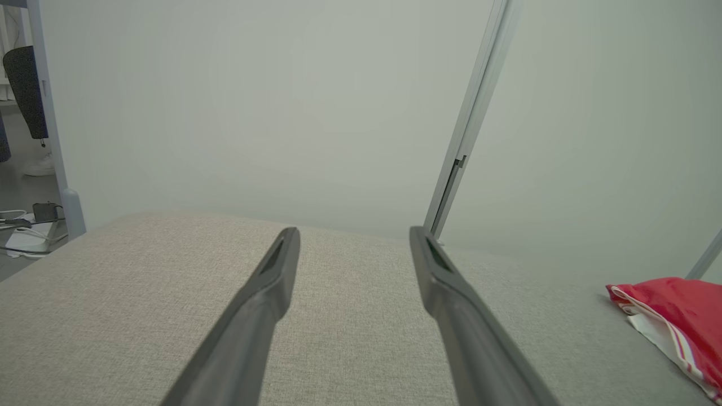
**camera-to-surface at (374, 243) minus camera-to-surface at (60, 256), in millimeters? No need to be exact. Leave out the unit.**
166

**Work out how far the surface at (374, 243) is from the surface at (80, 255). In millimeters, please. No need to be exact. Leave out the unit.**
388

**Let me know the depth of the surface at (90, 351). In millimeters, please. No need to be exact. Leave out the unit.**
207

**Looking at this photo, what's the depth of the surface at (522, 179), in millimeters? No need to be exact. Leave out the unit.**
775

**So how far away from us is the surface at (314, 202) in this picture, in millimeters? No need to be exact. Leave out the unit.**
740

**What's the distance to the surface at (384, 203) from the camera position, in millimeters? No need to be exact. Leave out the unit.**
760

**Guess how far the surface at (80, 255) is from the lens. In millimeters, please. No need to be exact. Leave out the unit.**
314

**Distance from the surface at (522, 179) to the surface at (384, 203), in millimeters? No need to be exact. Leave out the unit.**
395

